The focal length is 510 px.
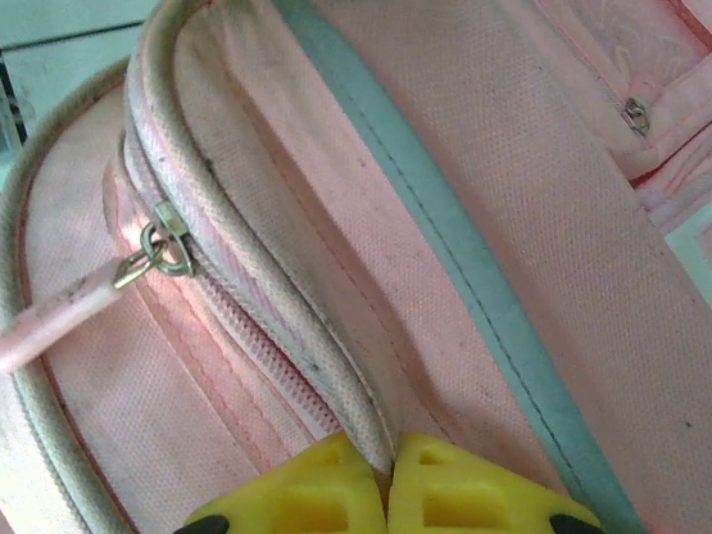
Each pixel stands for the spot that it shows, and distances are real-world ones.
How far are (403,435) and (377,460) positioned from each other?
0.011 meters

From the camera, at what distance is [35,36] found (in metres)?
0.284

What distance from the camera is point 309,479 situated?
7.3 cm

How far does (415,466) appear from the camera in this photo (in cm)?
7.5

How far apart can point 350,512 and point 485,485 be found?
0.75 inches

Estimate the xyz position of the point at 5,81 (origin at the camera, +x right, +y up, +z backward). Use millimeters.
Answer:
(-184, 97, -272)

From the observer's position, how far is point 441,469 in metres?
0.074

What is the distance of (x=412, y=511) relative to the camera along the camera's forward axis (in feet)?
0.208

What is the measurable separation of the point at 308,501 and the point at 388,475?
1.2 centimetres

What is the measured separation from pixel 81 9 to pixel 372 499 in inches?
13.02

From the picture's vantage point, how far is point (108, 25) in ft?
0.965

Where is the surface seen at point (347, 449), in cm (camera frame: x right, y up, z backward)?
(-0.1, -3.0, -8.3)

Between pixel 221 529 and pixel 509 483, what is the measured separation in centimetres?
3.8

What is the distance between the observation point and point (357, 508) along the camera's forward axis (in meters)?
0.065

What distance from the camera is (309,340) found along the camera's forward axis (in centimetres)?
10.4

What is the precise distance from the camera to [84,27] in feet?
0.954

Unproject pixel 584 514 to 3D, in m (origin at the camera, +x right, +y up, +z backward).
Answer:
(0.029, -0.031, -0.061)
